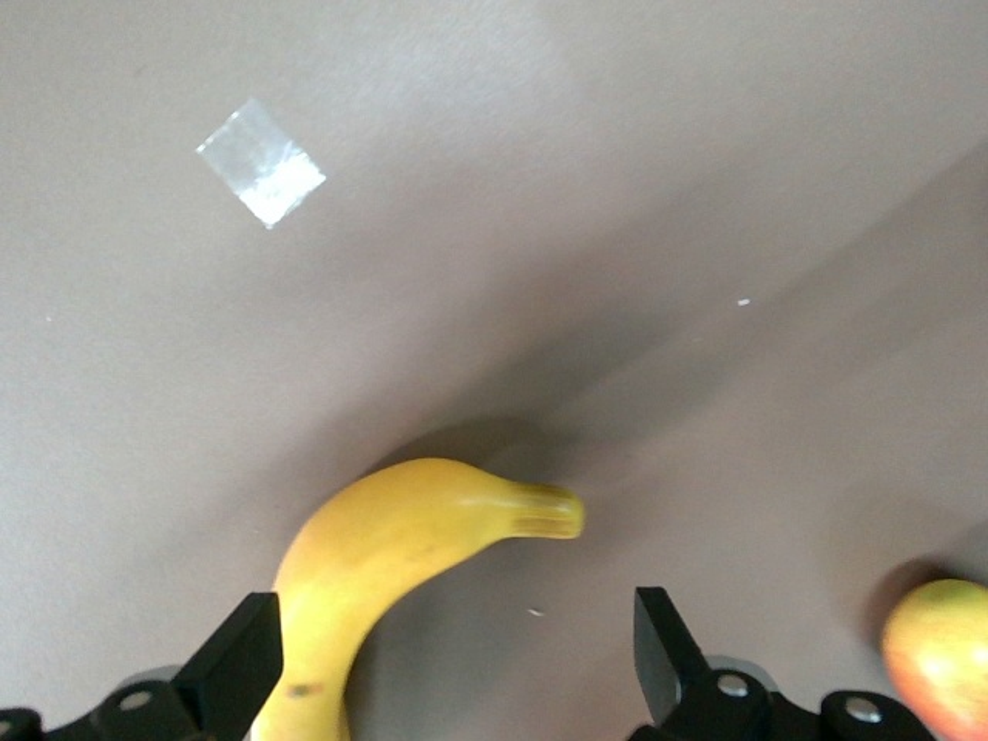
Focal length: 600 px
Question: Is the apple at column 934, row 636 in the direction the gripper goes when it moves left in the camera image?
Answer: no

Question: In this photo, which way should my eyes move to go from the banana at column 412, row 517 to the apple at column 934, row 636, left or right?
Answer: right

